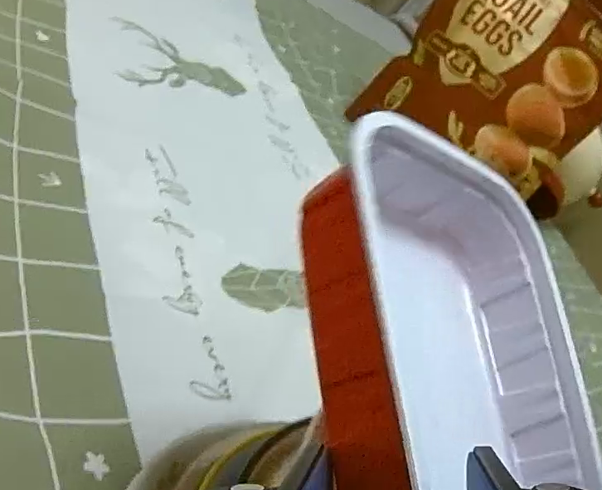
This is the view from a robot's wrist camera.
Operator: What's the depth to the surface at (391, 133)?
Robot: 18.3 cm
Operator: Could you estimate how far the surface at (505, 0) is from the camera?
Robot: 64.3 cm
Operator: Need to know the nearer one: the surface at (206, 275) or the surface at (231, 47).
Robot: The surface at (206, 275)
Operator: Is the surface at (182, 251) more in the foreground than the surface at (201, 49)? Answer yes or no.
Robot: Yes
